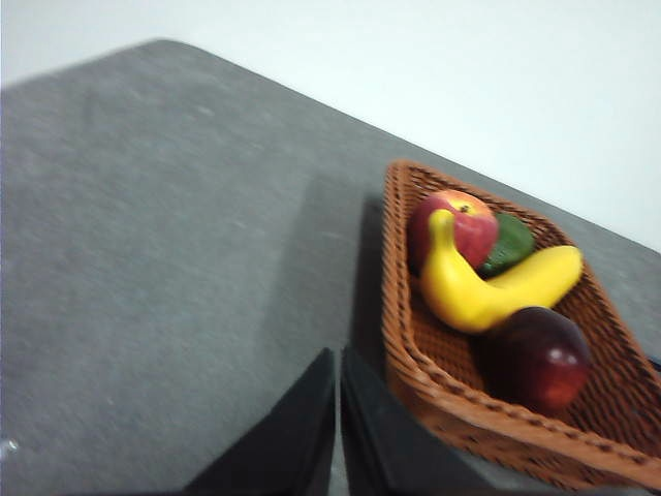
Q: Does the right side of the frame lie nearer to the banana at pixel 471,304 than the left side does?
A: yes
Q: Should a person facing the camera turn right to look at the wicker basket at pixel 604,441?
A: no
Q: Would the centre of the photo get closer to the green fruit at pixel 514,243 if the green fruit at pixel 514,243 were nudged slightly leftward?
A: yes
